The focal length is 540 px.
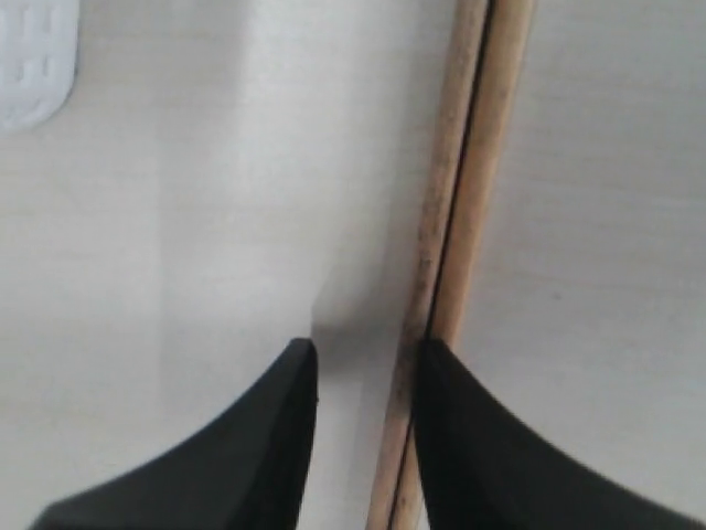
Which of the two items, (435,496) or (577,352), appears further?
(577,352)

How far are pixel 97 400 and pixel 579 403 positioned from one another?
116 mm

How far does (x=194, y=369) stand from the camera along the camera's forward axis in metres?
0.131

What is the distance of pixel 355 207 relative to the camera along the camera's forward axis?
11.1cm

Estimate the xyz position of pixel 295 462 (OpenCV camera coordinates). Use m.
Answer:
(-0.009, 0.036, 0.089)

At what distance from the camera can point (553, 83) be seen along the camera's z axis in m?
0.098

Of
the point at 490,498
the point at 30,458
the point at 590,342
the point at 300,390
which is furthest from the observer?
the point at 30,458

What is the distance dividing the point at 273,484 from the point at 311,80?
0.070 metres

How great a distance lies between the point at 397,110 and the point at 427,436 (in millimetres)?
62

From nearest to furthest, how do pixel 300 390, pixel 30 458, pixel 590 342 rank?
pixel 300 390, pixel 590 342, pixel 30 458

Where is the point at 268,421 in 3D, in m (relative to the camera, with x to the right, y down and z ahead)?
(-0.012, 0.026, 0.081)

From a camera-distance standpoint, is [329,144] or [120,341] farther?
[120,341]

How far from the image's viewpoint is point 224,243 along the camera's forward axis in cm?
11.7

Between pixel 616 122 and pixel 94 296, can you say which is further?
pixel 94 296

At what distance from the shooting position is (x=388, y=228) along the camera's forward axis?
112 millimetres

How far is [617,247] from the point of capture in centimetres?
10.8

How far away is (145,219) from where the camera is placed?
0.117 metres

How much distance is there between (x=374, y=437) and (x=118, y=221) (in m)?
0.078

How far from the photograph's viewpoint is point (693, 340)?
4.48 inches

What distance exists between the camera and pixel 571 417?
4.88 inches

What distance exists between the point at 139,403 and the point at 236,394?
2.6 cm

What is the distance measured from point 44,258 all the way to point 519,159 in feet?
0.345

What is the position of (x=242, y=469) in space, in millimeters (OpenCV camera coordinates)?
(-13, 27, 67)
